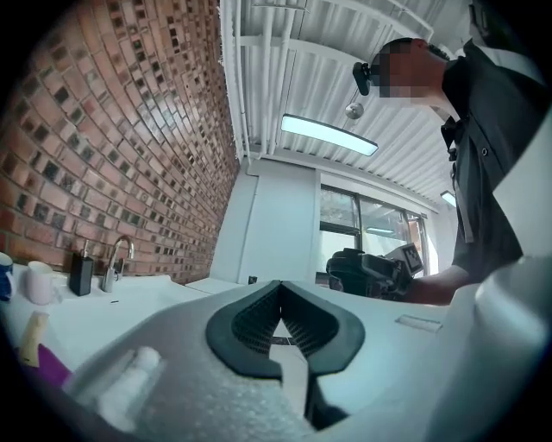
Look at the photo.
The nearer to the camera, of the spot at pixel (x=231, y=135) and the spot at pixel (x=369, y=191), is the spot at pixel (x=231, y=135).
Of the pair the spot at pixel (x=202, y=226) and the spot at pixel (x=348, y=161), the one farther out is the spot at pixel (x=348, y=161).
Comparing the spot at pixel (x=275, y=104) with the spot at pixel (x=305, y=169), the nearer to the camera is the spot at pixel (x=275, y=104).
